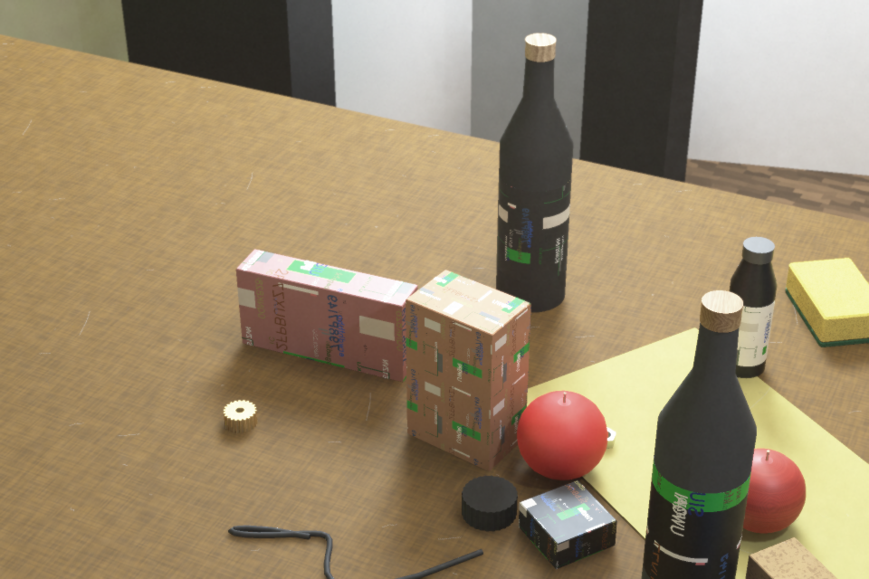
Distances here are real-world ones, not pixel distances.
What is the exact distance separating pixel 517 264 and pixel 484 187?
0.275 m

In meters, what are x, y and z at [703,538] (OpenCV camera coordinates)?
(0.210, 0.194, 1.179)

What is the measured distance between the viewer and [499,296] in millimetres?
1373

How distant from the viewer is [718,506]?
45.72 inches

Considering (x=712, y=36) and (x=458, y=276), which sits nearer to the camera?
(x=458, y=276)

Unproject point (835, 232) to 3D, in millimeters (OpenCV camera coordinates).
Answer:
(469, -67, 1766)

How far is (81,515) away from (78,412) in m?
0.152

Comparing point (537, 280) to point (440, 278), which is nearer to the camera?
point (440, 278)

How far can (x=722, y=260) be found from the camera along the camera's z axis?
1.716 metres

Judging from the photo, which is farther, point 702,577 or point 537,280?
point 537,280

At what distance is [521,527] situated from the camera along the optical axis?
134.0 centimetres

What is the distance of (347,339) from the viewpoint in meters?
1.522

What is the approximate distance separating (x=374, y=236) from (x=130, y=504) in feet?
1.667

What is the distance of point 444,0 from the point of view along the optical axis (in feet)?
12.067

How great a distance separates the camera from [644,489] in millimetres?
1383

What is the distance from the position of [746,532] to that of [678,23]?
58.02 inches

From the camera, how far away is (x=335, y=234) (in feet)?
5.784
